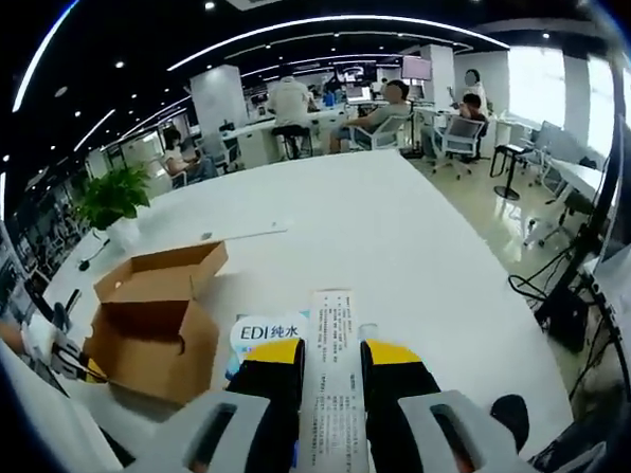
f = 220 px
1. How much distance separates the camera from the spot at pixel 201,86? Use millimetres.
4056
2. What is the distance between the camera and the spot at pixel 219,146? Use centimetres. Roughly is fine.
305
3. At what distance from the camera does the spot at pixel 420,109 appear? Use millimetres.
2567
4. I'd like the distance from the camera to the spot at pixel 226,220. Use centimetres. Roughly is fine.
65
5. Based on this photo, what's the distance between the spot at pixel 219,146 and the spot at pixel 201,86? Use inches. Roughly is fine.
112
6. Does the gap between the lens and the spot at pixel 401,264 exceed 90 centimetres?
no
